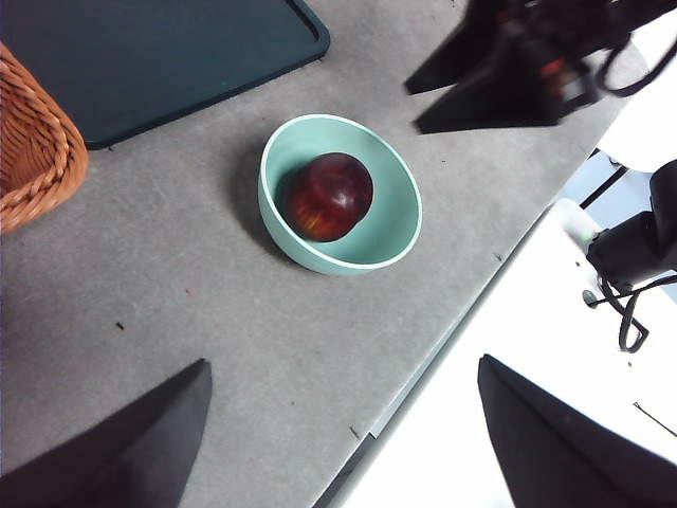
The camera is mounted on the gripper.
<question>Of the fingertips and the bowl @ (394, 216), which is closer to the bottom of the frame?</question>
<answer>the fingertips</answer>
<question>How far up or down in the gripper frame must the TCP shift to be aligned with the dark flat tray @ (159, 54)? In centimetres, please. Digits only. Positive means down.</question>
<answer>-8.5</answer>
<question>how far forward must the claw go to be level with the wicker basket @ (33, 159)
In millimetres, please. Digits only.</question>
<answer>153</answer>
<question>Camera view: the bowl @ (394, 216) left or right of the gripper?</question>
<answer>right</answer>
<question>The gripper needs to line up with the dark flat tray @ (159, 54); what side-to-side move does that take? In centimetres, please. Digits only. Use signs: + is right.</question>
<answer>-14.3</answer>
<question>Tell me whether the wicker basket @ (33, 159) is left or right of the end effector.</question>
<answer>left</answer>
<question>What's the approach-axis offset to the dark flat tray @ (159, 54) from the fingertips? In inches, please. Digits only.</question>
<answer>11.5</answer>
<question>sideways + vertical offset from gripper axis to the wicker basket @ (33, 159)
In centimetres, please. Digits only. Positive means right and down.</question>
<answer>(-16.7, -2.9)</answer>
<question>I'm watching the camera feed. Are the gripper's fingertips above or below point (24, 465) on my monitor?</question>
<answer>above</answer>
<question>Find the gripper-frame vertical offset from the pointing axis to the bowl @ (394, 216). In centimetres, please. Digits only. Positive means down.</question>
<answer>3.0</answer>
